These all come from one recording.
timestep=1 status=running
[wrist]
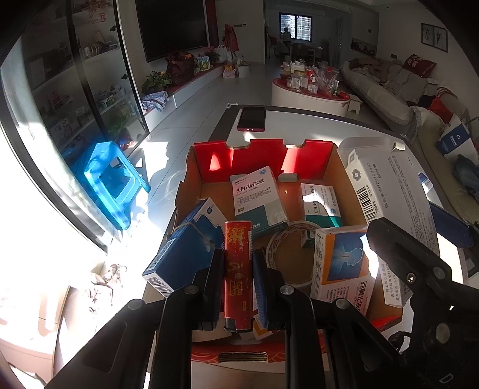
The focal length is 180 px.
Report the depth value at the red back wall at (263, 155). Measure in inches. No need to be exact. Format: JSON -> {"answer_in": 11}
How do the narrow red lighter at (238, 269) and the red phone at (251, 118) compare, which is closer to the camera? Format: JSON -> {"answer": "narrow red lighter"}
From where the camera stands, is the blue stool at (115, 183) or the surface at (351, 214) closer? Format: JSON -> {"answer": "surface at (351, 214)"}
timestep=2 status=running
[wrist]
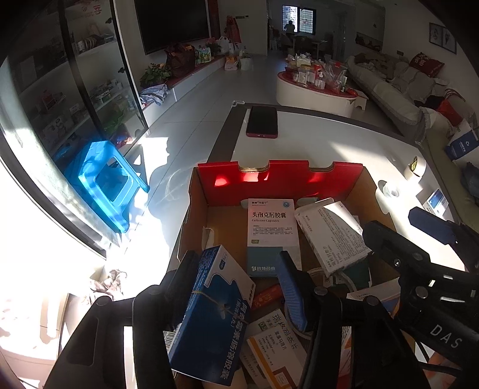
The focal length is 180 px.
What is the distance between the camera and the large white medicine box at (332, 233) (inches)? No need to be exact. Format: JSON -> {"answer_in": 8}
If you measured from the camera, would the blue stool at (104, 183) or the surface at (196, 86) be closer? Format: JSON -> {"answer": "blue stool at (104, 183)"}
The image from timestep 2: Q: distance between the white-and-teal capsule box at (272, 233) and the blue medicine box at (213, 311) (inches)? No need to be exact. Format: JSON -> {"answer_in": 5}
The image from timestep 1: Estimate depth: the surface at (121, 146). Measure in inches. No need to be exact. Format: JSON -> {"answer_in": 46}
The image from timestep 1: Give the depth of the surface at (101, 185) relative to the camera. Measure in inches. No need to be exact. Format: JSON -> {"answer_in": 28}
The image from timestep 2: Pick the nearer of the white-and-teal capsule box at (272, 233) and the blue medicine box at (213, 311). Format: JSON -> {"answer": "blue medicine box"}
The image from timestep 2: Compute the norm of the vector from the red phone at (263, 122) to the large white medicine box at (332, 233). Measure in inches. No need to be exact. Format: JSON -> {"answer_in": 13}
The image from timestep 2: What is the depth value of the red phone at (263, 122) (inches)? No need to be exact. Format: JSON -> {"answer_in": 17}
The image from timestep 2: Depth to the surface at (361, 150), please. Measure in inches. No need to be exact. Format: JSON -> {"answer_in": 14}
